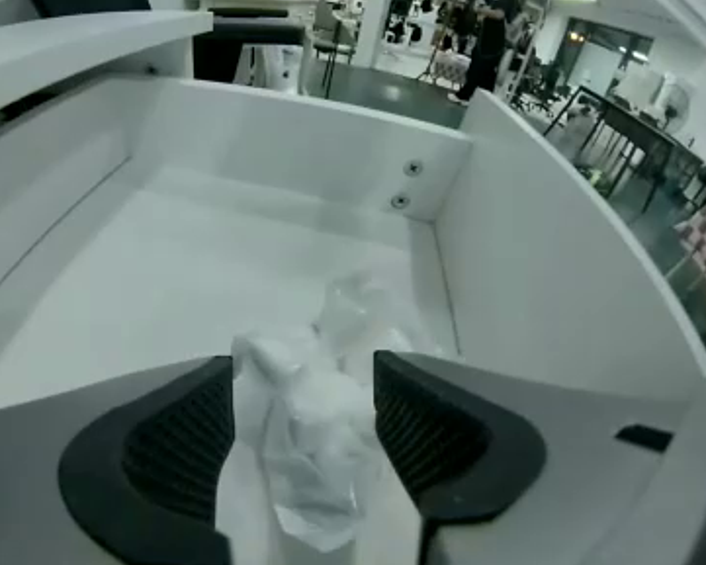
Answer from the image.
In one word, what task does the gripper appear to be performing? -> Grasping
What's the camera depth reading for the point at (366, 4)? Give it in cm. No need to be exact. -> 237
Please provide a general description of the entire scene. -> Two gripper fingers with dark, ridged pads are positioned around a crumpled, translucent white item inside an open white compartment. Beyond it lies a bright indoor room with a dark floor, tables, chairs and a standing fan. A person in dark clothing is partly visible in the background.
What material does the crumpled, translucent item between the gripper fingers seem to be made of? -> Thin plastic
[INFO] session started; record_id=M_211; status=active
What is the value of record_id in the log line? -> M_211
